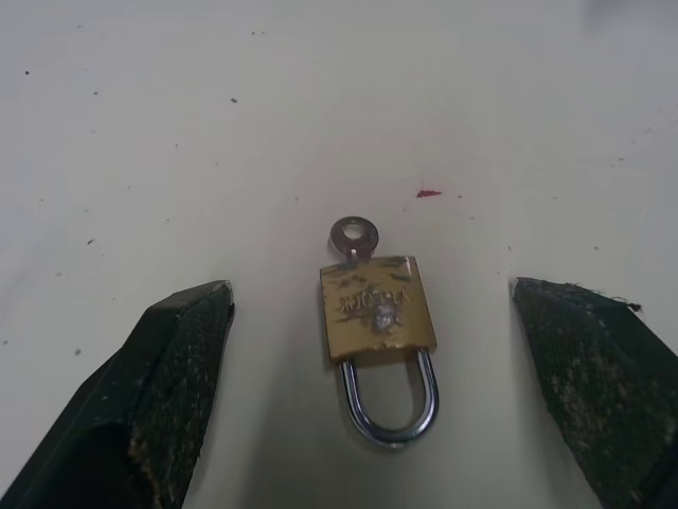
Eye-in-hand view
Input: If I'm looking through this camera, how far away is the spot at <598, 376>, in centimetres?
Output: About 6.9 centimetres.
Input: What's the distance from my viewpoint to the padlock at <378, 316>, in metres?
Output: About 0.093 metres.
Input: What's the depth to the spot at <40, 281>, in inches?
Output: About 4.5 inches.
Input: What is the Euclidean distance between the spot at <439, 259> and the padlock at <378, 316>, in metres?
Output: About 0.028 metres.
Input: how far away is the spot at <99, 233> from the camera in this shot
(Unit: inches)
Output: About 4.7 inches.
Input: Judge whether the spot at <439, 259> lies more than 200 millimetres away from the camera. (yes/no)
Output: No.
